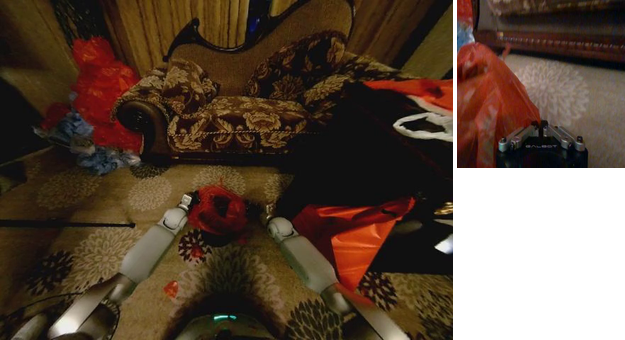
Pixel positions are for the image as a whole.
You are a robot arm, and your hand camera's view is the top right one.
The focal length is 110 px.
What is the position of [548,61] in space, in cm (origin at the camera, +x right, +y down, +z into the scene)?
(4.8, -11.5, 78.1)

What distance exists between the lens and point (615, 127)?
0.431m

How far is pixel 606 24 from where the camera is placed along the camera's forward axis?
20.88 inches

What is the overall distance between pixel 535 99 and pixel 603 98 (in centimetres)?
30.5

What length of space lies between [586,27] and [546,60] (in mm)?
300

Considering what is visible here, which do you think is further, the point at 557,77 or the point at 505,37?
the point at 505,37

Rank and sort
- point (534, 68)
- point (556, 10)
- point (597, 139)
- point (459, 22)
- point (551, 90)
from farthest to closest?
1. point (459, 22)
2. point (534, 68)
3. point (551, 90)
4. point (556, 10)
5. point (597, 139)

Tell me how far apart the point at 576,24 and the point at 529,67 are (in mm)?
334

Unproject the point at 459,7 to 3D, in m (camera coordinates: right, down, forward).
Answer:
(-0.681, -0.479, 0.896)

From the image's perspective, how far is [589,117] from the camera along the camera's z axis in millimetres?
468

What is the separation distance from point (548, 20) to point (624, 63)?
471 mm

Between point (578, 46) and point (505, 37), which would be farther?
point (505, 37)

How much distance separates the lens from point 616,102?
50.8cm

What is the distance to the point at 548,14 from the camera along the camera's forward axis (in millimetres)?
603

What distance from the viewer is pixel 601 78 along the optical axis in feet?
2.029

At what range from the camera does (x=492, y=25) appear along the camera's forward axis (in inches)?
30.20

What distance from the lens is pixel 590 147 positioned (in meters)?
0.392
